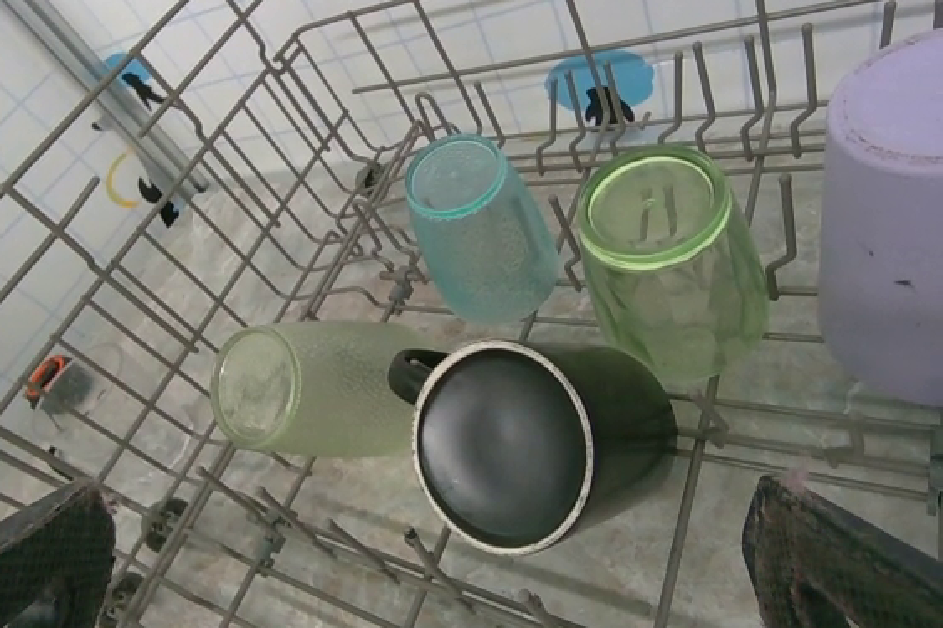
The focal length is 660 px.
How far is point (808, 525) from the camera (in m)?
0.079
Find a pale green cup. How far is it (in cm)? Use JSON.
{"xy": [667, 253], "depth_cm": 26.0}
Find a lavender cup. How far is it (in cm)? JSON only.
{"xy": [883, 233], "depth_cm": 20.5}
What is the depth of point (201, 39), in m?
0.675
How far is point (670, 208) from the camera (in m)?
0.277
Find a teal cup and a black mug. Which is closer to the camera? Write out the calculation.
Teal cup: at (478, 228), depth: about 32.7 cm
Black mug: at (531, 441), depth: about 24.0 cm
Comparison: 24.0 < 32.7
Closer: black mug
